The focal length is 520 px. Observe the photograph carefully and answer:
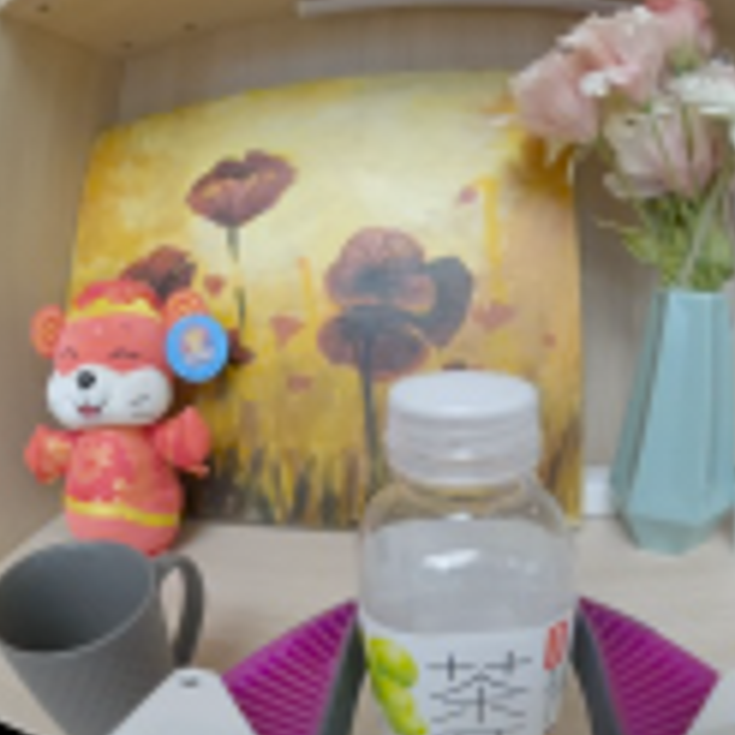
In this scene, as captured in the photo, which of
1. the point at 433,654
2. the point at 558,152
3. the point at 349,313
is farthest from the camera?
the point at 349,313

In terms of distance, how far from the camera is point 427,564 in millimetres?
114

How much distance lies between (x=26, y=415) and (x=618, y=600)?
1.760ft

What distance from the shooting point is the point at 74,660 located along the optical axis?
0.436 feet

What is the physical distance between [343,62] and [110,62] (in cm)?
29.8

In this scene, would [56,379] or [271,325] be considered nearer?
[56,379]

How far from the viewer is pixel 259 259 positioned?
1.442 ft

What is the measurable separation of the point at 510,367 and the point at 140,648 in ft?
1.064

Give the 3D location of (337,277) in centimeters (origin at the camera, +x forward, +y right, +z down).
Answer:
(42.4, -2.6, -7.3)

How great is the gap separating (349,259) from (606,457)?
307 millimetres

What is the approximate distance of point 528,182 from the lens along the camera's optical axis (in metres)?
0.393

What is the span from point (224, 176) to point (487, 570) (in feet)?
1.442

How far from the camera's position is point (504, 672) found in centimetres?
11.3

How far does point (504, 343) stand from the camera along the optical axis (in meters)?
0.395

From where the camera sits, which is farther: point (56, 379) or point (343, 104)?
point (343, 104)

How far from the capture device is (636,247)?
12.95 inches

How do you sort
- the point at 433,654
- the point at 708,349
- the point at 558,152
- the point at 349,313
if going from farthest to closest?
1. the point at 349,313
2. the point at 558,152
3. the point at 708,349
4. the point at 433,654

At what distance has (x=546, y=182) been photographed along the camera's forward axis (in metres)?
0.390

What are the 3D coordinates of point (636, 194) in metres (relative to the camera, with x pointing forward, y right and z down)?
(0.322, 0.185, -0.127)

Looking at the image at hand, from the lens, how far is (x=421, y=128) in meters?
0.414

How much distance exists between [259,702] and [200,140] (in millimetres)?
489

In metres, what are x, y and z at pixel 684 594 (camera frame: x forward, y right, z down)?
(0.285, 0.211, 0.156)

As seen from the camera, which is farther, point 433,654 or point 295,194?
point 295,194
